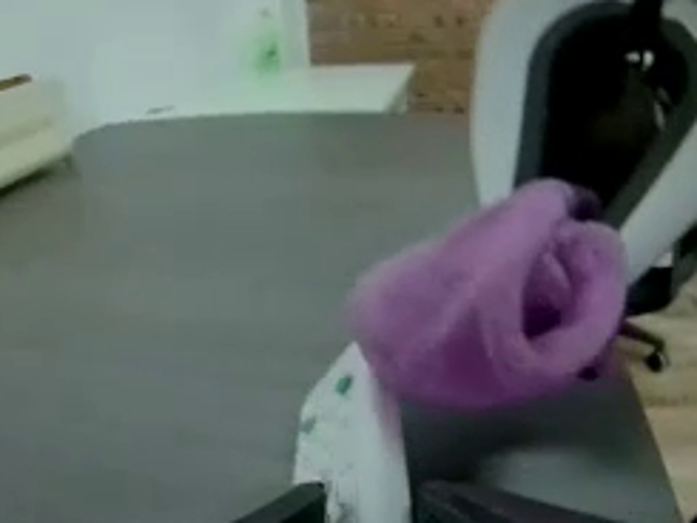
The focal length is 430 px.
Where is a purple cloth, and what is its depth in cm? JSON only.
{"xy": [490, 314], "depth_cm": 9.1}
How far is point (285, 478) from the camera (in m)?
0.151
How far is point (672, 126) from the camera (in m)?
0.105
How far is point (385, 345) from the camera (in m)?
0.108
